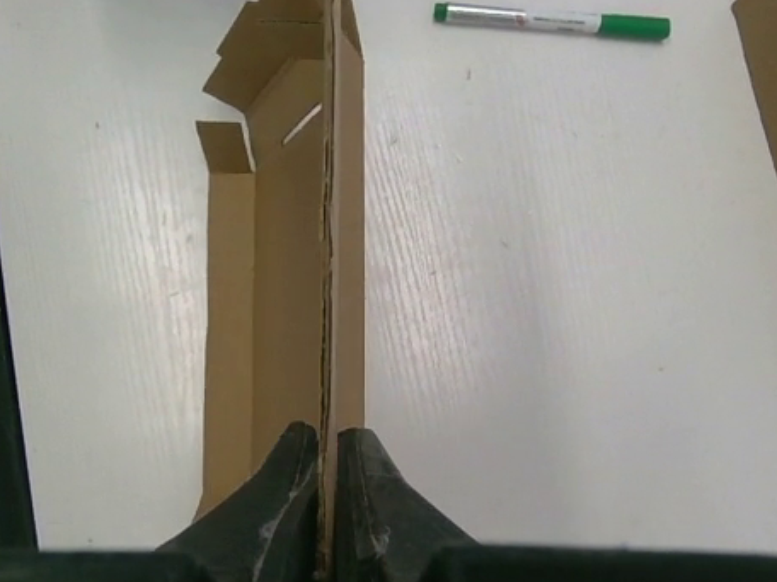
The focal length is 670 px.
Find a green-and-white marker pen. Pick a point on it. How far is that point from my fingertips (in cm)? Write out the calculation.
Where the fingertips would meet: at (330, 439), depth ~ 14.9 cm
Green-and-white marker pen: at (639, 28), depth ~ 39.6 cm
Forward = object depth - fingertip depth = 39.6 - 14.9 = 24.7 cm
Right of the fingertips ~ 18.1 cm
Down from the fingertips ~ -21.4 cm
Distance = sqrt(forward**2 + right**2 + down**2) = sqrt(24.7**2 + 18.1**2 + (-21.4)**2) = 37.4 cm
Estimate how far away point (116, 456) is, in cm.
39.6
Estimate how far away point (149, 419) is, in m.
0.397
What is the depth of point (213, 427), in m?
0.390
